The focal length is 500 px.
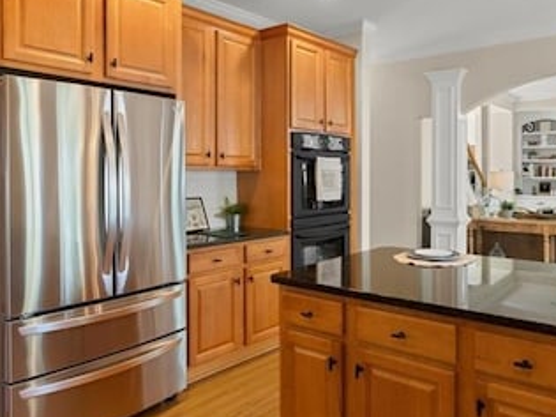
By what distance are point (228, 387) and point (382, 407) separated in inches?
68.7

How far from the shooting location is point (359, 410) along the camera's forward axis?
192 cm

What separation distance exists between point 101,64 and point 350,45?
254 cm

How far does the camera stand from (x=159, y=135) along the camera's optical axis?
2936 millimetres

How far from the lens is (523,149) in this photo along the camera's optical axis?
999 centimetres

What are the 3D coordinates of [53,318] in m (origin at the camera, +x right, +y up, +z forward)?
(-1.03, -0.50, 2.60)

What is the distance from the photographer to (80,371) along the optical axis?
270 centimetres

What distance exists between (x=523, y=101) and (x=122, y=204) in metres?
9.49

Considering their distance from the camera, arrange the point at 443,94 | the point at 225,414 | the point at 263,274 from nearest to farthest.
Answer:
the point at 225,414
the point at 263,274
the point at 443,94

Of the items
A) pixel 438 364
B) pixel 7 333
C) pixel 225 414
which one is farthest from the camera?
pixel 225 414

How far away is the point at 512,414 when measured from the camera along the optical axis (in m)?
1.51

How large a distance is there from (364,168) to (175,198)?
2.17 meters

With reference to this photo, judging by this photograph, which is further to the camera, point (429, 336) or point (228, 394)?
point (228, 394)

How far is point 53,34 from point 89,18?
0.21 meters

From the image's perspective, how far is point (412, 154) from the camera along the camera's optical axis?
15.5ft

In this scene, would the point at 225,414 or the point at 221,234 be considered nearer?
the point at 225,414

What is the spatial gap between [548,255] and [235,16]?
4343mm

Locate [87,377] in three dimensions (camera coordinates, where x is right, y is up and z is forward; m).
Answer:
(-0.91, -0.81, 2.72)

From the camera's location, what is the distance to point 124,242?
2809mm

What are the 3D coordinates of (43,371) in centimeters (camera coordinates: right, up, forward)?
(-106, -74, 259)

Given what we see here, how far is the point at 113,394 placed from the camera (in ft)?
9.31

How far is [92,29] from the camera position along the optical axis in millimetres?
2709
